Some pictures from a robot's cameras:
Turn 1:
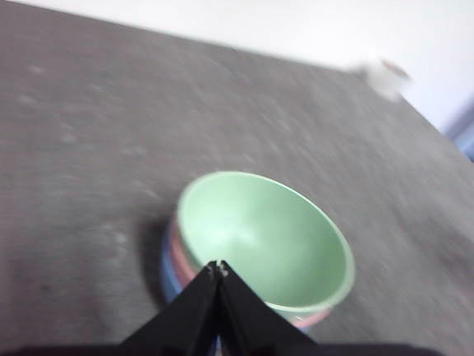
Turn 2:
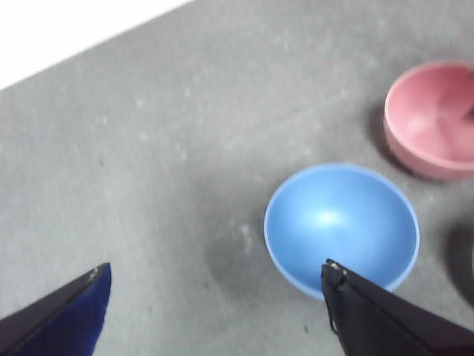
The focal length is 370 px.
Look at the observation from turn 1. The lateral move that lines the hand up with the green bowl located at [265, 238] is 5.1 cm to the right.
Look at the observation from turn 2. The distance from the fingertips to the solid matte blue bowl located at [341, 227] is 34.7 cm.
